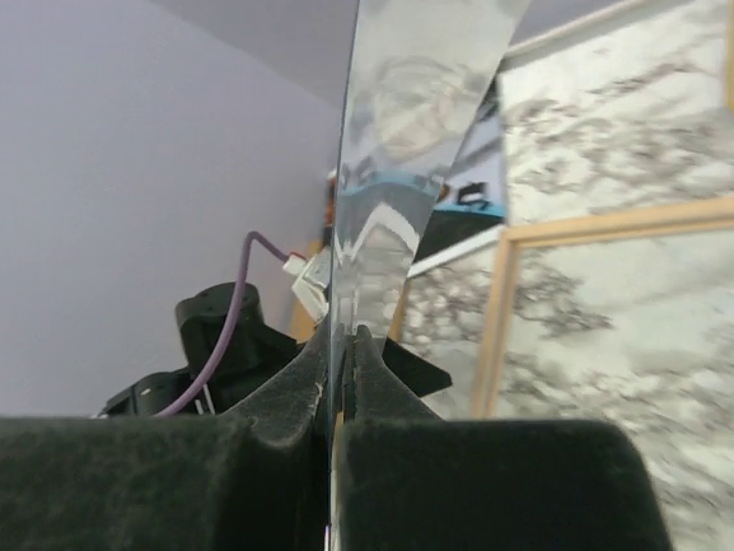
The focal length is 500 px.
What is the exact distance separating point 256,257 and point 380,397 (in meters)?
0.82

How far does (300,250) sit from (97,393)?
40.6cm

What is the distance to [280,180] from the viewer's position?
907 mm

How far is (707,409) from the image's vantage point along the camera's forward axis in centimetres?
35.8

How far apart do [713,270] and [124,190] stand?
75.6 cm

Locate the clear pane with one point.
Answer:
[406, 89]

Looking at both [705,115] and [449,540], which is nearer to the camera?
[449,540]

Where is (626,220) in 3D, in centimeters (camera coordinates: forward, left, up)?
(44.2, -23.3, 4.9)

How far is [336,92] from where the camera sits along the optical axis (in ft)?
3.01

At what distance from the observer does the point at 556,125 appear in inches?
21.94

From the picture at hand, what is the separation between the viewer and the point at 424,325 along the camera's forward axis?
24.62 inches

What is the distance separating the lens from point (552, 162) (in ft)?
1.78

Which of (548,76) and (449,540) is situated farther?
(548,76)

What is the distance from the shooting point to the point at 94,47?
0.73 m

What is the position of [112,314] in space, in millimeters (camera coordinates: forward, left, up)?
(754, 385, -60)

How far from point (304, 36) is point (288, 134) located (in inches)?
7.33

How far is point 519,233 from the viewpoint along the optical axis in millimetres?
526

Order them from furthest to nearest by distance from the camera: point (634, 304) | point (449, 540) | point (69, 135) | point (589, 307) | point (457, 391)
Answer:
1. point (69, 135)
2. point (457, 391)
3. point (589, 307)
4. point (634, 304)
5. point (449, 540)
